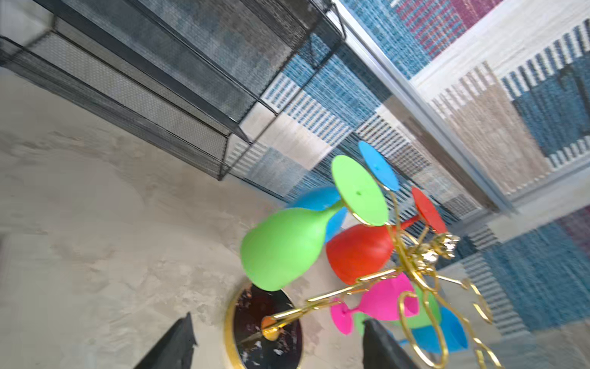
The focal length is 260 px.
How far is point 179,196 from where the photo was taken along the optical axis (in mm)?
477

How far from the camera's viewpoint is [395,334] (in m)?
0.719

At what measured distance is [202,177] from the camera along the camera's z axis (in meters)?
0.546

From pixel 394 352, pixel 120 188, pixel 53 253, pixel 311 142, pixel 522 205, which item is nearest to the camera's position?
pixel 394 352

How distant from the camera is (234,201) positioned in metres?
0.571

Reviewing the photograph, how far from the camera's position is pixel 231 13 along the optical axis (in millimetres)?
413

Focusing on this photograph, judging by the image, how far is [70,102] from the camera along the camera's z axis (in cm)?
42.8

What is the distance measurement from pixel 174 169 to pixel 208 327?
0.285m

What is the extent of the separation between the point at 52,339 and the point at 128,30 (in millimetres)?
418

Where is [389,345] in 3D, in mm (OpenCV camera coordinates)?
(27, 44, 77)

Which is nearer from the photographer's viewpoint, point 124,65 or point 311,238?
point 311,238

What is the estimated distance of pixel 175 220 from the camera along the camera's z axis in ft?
1.460

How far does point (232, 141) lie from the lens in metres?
0.584

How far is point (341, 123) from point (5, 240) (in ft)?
1.882

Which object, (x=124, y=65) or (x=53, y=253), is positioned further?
(x=124, y=65)

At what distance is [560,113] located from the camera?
24.26 inches

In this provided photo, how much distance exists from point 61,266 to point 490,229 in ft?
3.447

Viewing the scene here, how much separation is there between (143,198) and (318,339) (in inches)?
16.57

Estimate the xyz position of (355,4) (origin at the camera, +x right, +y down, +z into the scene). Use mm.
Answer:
(95, -273, 425)

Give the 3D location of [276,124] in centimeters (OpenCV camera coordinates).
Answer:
(-4.4, -12.5, 57.1)

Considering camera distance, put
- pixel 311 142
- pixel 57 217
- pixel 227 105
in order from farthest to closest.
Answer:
pixel 311 142, pixel 227 105, pixel 57 217

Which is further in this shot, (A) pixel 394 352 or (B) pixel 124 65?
(B) pixel 124 65

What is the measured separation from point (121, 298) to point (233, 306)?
162 millimetres
